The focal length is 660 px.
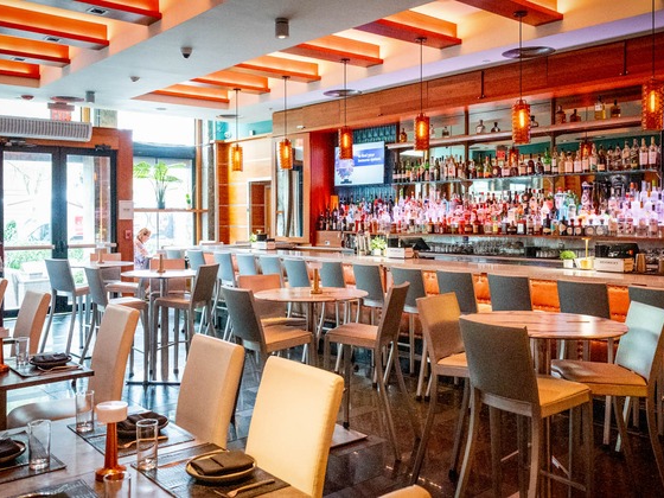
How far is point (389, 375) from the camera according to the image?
19.1 ft

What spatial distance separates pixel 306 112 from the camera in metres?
10.2

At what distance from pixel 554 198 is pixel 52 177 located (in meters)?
7.27

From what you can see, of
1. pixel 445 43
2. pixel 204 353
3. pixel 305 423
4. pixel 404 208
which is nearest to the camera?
pixel 305 423

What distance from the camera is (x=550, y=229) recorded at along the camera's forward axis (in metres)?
7.34

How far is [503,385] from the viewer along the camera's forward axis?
9.74 ft

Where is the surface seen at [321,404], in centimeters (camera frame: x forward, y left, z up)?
(206, 3, -49)

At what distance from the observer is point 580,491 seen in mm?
3528

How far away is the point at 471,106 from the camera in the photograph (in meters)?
7.88

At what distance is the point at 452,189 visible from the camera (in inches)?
338

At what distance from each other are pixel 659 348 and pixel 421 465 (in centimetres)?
144

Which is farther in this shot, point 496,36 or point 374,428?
point 496,36

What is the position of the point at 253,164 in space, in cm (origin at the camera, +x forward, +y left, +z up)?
(1195, 143, 153)

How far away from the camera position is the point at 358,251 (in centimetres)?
773

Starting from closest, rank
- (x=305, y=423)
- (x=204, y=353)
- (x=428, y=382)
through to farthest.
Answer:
(x=305, y=423) < (x=204, y=353) < (x=428, y=382)

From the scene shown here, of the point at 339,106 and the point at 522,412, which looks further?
the point at 339,106

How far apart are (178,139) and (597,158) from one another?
8.18 meters

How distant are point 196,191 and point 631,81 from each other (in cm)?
847

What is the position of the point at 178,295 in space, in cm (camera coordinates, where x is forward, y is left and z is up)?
(643, 150, -46)

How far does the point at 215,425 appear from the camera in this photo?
8.22 ft

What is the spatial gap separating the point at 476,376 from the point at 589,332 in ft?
1.94

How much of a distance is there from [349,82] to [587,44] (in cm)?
295

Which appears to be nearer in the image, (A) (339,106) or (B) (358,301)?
(B) (358,301)
